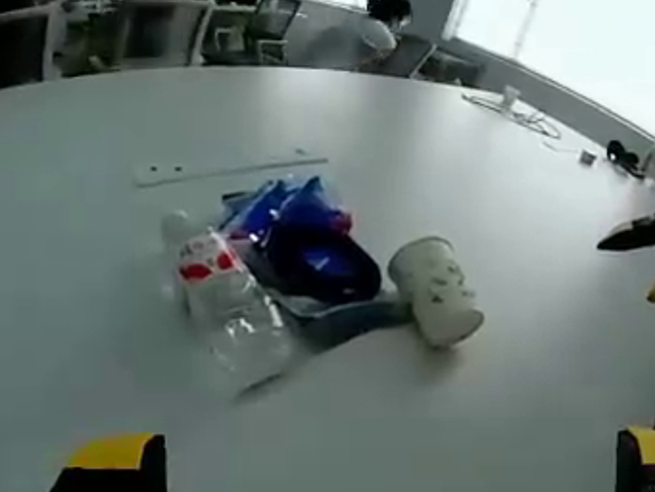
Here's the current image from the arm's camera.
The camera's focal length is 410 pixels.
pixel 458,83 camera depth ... 241.1 centimeters
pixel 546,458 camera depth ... 25.3 centimeters
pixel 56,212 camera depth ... 38.7 centimeters
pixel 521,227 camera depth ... 58.2 centimeters
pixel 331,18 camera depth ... 348.8 centimeters
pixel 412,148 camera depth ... 75.2 centimeters
